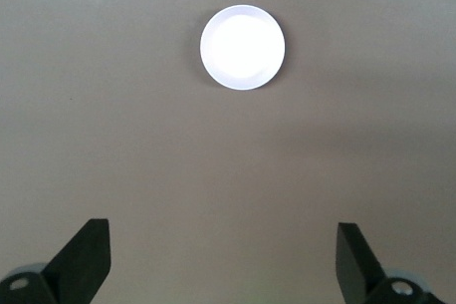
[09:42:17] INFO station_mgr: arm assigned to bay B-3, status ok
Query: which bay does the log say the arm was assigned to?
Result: the arm was assigned to bay B-3.
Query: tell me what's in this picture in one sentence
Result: a bright white round object sits against a plain greyish-beige surface, with two black gripper fingers poking in at the bottom corners.
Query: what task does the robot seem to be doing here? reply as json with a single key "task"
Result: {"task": "possibly approaching a round white object to pick it up"}
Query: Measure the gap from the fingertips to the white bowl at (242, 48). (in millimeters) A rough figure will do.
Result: around 444 mm
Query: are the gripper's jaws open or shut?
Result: open, spread apart
